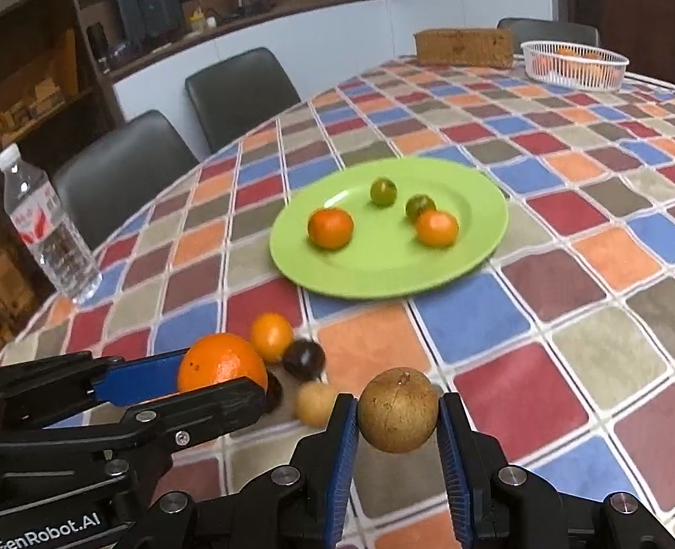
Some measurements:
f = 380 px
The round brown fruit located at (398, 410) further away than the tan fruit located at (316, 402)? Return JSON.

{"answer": false}

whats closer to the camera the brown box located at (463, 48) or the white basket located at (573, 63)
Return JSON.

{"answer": "white basket"}

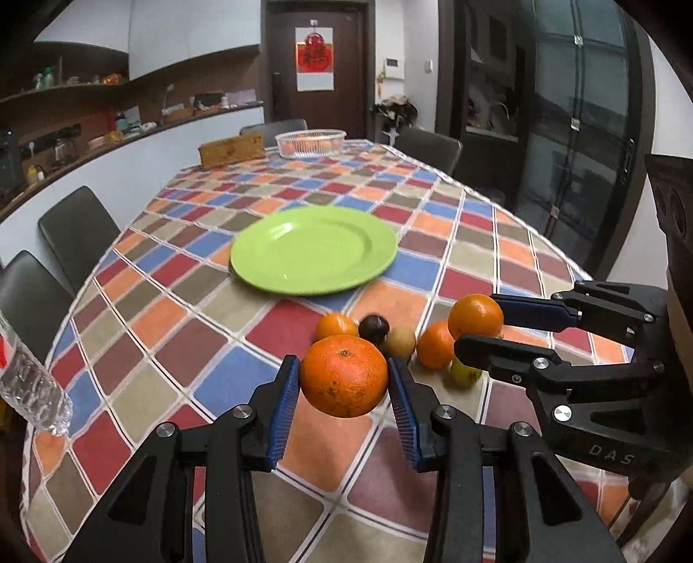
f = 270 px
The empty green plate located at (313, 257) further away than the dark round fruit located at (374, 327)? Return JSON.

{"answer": true}

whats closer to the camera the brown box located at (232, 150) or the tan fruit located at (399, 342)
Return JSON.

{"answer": "tan fruit"}

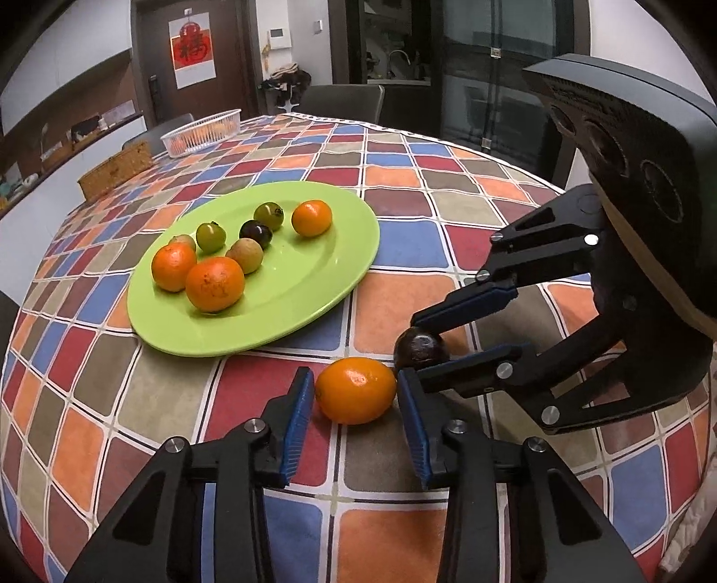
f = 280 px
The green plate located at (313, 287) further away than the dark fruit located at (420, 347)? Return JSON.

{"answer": true}

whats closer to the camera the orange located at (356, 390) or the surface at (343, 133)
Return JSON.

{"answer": "orange located at (356, 390)"}

